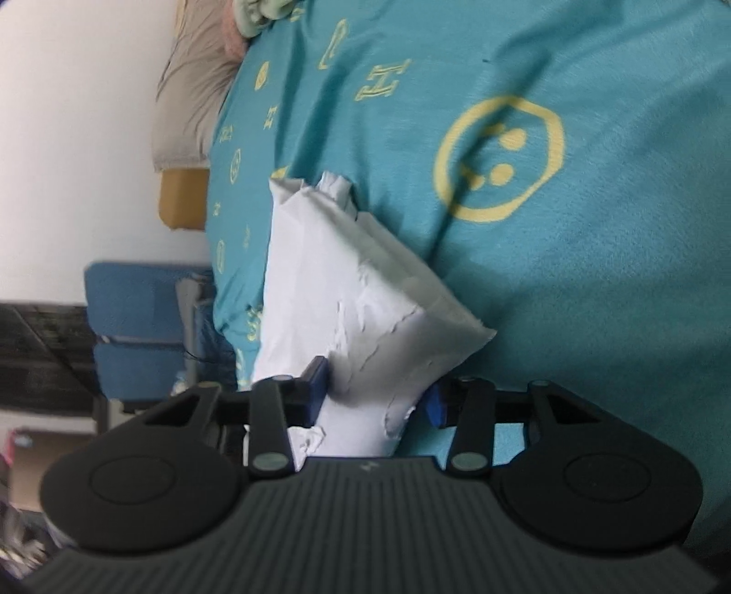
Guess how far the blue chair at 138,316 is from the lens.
1233 mm
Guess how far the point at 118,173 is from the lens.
953 mm
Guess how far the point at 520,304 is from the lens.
131 mm
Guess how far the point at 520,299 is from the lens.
131 mm
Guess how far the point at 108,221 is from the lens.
1024 mm
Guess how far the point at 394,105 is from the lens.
211 mm
